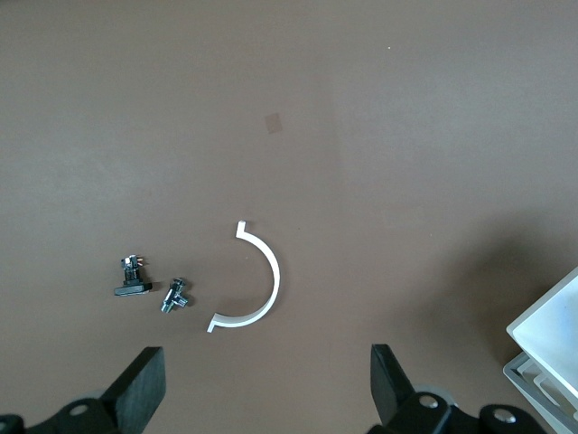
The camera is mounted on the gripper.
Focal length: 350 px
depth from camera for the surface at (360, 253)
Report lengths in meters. That's 0.577 meters.
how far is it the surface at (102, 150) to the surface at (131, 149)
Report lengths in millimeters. Looks like 49 millimeters.
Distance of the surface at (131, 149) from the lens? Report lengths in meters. Depth: 0.571 meters.
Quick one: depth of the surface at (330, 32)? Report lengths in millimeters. Depth: 542 millimeters.
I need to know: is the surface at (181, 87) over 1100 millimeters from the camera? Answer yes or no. no
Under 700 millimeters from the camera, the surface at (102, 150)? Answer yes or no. yes
